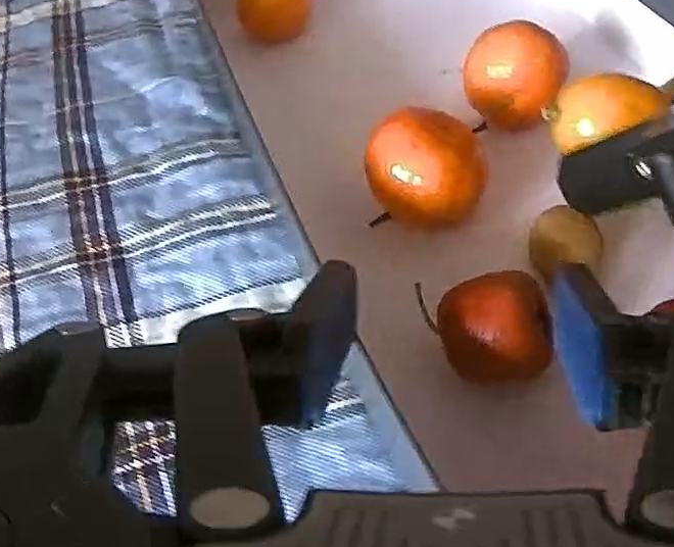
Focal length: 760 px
Could you check if the red apple located at (495,327) is closer to the camera than 400 mm? Return a boolean.
true
which one is more distant the surface at (152,446) or the surface at (406,72)
Reply in plain English.
The surface at (406,72) is farther.
How far off is the surface at (199,52) from whoever took this picture? Reply in plain English.
The surface at (199,52) sits about 336 mm away.
Of the surface at (472,429) and the surface at (47,266), which sits deeper in the scene? Reply in plain English.
The surface at (47,266) lies farther out.
whats closer to the camera the surface at (260,487) or the surface at (399,391)
Reply in plain English.
The surface at (260,487), by the look of it.
